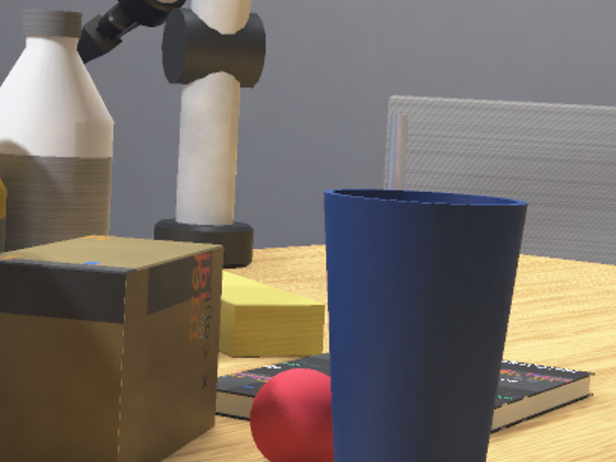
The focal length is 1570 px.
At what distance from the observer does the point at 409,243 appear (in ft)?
1.672

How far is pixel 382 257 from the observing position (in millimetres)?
513

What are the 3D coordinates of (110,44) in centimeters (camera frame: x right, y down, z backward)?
(-20.1, -19.0, -159.0)

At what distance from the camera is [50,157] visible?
779mm

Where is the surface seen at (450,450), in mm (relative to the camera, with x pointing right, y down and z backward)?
(47, 73, -524)

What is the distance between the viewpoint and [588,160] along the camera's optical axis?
2.474m

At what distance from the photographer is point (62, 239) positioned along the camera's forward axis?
2.576 ft

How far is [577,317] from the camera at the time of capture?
111.6 centimetres

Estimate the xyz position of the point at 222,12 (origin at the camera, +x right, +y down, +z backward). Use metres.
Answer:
(-0.070, -0.179, -1.283)

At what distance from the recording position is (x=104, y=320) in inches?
21.84

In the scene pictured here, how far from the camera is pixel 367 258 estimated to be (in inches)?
20.33

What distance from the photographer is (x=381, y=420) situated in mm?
522
